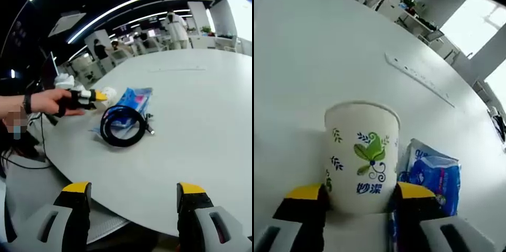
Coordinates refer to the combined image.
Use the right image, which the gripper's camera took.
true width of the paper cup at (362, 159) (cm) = 5
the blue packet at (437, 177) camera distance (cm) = 16
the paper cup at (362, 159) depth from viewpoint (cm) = 10
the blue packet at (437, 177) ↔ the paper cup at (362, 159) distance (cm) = 12
